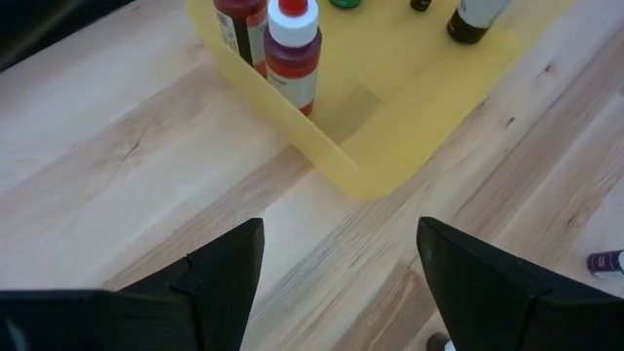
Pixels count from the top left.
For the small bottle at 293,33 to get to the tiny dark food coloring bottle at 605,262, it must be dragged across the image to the right.
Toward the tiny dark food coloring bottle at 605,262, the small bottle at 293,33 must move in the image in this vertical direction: down.
